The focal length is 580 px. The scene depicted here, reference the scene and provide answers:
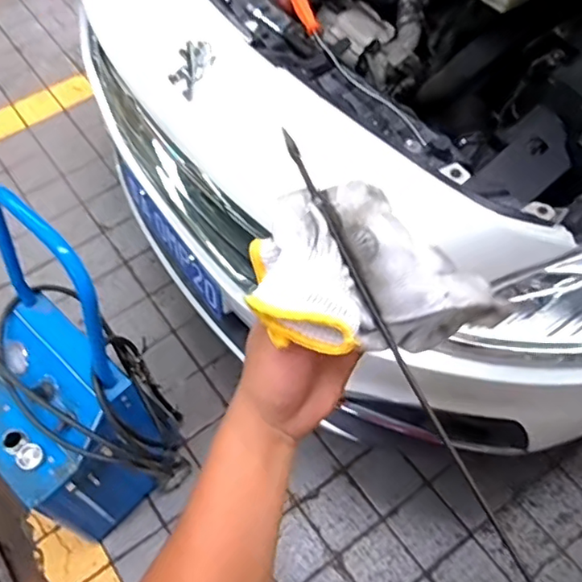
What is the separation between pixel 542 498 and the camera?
152.4 centimetres

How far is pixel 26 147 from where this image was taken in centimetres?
206.9

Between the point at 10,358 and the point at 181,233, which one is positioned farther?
the point at 181,233

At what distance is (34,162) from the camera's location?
203.1cm

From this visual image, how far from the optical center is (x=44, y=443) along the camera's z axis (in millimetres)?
1070

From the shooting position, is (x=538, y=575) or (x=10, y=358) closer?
(x=10, y=358)

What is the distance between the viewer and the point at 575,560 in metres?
1.453

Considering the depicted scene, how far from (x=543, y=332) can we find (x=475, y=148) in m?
0.409

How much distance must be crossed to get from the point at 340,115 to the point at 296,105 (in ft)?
0.262

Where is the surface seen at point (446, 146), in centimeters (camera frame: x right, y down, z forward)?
(24.7, -23.1, 96.9)

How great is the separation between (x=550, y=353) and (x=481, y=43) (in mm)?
684

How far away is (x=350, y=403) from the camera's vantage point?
1215 millimetres

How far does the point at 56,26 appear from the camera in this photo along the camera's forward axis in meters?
2.444

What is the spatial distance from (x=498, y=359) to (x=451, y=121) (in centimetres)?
51.9

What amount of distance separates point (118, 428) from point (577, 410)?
768 millimetres

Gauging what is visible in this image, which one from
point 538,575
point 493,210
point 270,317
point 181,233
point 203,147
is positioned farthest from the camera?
point 538,575

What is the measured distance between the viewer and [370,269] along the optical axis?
0.387m

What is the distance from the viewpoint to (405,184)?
93.0 centimetres

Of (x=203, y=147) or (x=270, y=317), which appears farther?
(x=203, y=147)

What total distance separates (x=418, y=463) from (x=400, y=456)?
4.9 cm

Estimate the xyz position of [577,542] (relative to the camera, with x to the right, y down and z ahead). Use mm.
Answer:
(699, 620, 1475)

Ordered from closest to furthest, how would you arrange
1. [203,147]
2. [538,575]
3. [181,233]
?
[203,147]
[181,233]
[538,575]

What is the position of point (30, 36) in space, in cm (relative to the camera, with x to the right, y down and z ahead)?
(-109.8, -106.4, 239.4)
